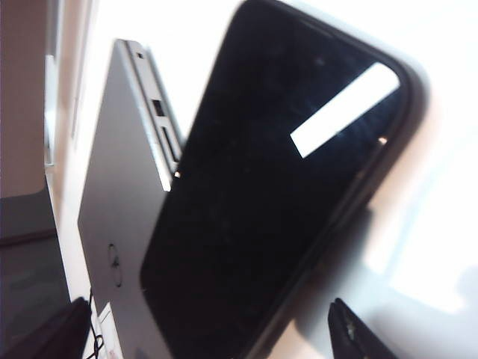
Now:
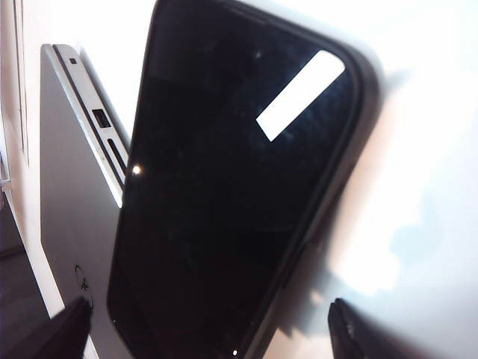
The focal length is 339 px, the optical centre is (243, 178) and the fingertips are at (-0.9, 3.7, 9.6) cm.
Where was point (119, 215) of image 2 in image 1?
[164, 196]
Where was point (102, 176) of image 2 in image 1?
[153, 161]
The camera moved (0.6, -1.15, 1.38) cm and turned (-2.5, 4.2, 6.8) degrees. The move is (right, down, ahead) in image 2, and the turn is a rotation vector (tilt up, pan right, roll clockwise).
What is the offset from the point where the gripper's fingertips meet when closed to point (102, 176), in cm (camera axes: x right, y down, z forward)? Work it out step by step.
Match in image 1: (153, 161)
Lens distortion: small
Corrected for the turn = (153, 161) rotated by (2.5, -4.2, -6.8) degrees = (123, 158)
Parallax in x = 123 − 102 = 21 px
Pixels from centre = 123 − 243 = -120 px
Depth = (focal length × move right − pixels from centre × move ahead) ÷ parallax = (339 × 0.6 − (-120) × 1.38) ÷ 21 = (203.4 − (-165.6)) ÷ 21 = 369 ÷ 21 = 17.6 cm
Right of the camera = (x − centre x) × depth ÷ focal length = (102 − 243) × 17.6 ÷ 339 = -7.3 cm
Down from the camera = (y − centre y) × depth ÷ focal length = (176 − 178) × 17.6 ÷ 339 = -0.1 cm
Offset = (right, down, depth) − fingertips = (-7.3, -0.1, 17.6) − (-0.9, 3.7, 9.6) = (-6.4, -3.8, 8.0) cm
Between the fingers? no
